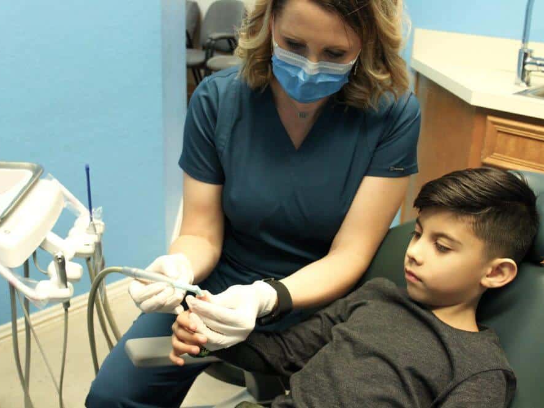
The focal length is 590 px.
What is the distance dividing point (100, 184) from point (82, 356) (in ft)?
1.92

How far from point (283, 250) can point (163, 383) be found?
0.38m

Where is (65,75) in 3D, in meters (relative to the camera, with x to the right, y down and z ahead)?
(-0.64, -0.40, 1.82)

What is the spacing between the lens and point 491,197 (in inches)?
40.1

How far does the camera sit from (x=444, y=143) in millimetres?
2343

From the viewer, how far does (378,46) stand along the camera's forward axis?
3.93 ft

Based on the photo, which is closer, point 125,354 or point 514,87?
point 125,354

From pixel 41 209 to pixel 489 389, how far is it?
82 cm

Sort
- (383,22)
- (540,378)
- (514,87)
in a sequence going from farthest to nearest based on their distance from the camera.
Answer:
1. (514,87)
2. (383,22)
3. (540,378)

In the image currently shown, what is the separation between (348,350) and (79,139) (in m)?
1.25

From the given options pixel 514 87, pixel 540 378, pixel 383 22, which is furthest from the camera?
pixel 514 87

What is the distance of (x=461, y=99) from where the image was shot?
216 cm

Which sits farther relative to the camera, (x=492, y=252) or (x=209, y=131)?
(x=209, y=131)

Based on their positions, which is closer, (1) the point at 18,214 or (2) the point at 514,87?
(1) the point at 18,214

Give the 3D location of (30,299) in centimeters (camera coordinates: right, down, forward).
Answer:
(-39, 16, 95)

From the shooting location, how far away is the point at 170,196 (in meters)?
2.37

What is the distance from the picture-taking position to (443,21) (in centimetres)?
263

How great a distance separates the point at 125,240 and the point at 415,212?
129 centimetres

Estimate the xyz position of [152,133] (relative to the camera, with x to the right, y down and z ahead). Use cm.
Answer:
(-43, -25, 211)

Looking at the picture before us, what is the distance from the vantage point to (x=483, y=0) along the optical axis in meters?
2.46

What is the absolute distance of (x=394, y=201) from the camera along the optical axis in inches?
50.1

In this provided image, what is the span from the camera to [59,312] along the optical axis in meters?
2.12

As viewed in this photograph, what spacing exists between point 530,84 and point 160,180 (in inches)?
56.5
